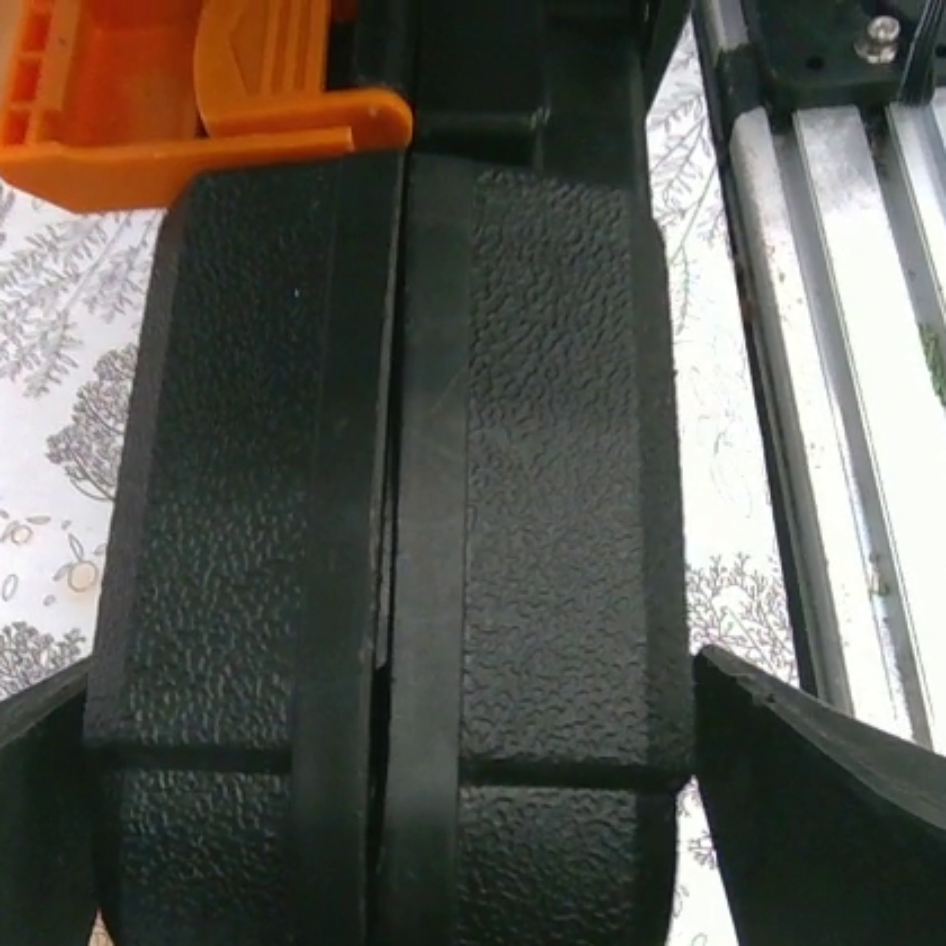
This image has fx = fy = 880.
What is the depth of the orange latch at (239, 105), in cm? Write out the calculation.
Physical size ≈ 5.5 cm
Edges: (1, 105), (406, 105)
Size in pixels = 406 − 1 = 405 px
Distance = focal length × physical size / size in pixels = 880 × 5.5 / 405 = 12.0 cm
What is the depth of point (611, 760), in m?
0.088
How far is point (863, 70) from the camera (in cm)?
28.3
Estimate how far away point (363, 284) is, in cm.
10.2
